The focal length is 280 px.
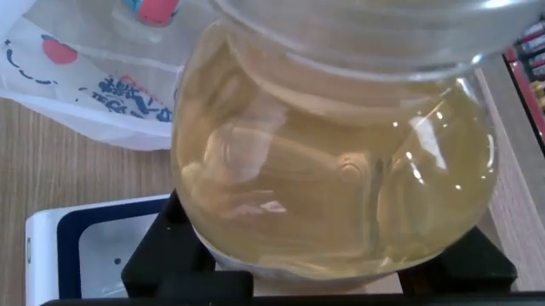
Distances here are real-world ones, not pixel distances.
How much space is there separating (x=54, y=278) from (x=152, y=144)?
0.363 feet

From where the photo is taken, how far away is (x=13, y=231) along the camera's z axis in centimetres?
20.8

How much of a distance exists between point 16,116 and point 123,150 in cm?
8.5

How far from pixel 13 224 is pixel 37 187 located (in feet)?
0.101

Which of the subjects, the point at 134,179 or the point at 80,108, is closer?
the point at 80,108

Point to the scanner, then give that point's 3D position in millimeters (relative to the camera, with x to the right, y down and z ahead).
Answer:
(94, 254), at (-115, 67, 179)

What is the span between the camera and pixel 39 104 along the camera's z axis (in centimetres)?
17.5

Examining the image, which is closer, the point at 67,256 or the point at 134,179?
the point at 67,256

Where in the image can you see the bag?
(94, 85)

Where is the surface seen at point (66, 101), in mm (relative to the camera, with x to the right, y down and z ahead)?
(-139, -35, 188)

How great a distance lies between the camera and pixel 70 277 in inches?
6.70

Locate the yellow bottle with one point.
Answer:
(331, 161)

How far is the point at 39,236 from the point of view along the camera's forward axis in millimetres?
174

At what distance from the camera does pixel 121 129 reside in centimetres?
20.5

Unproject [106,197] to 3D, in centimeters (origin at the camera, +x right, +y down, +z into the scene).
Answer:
(-14.9, 4.1, 25.1)

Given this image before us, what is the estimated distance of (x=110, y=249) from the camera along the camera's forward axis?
0.603ft

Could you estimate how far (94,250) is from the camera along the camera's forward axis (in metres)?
0.180

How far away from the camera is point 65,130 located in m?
0.249

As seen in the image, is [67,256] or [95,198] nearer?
[67,256]
